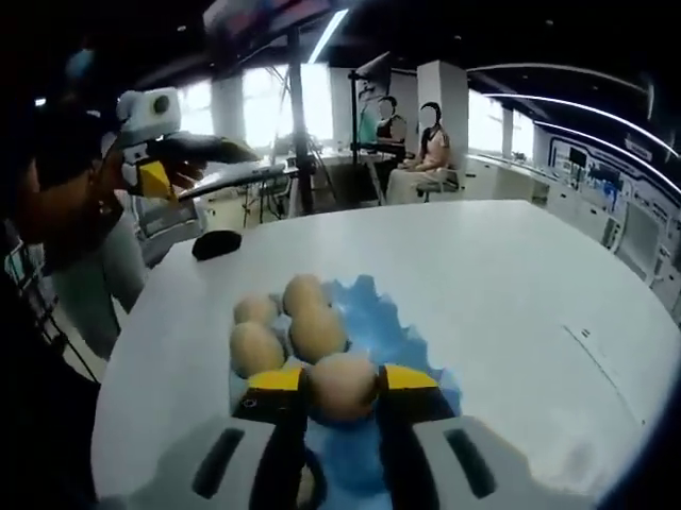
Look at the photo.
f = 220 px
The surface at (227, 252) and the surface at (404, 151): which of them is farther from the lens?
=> The surface at (404, 151).
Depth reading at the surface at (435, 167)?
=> 185 centimetres.
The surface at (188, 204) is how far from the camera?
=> Roughly 136 centimetres from the viewpoint.
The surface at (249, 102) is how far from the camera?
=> Approximately 310 centimetres.
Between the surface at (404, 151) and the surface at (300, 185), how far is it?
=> Approximately 186 centimetres.
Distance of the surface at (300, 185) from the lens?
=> Roughly 65 centimetres from the viewpoint.
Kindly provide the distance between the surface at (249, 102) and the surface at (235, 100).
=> Just about 29 centimetres.
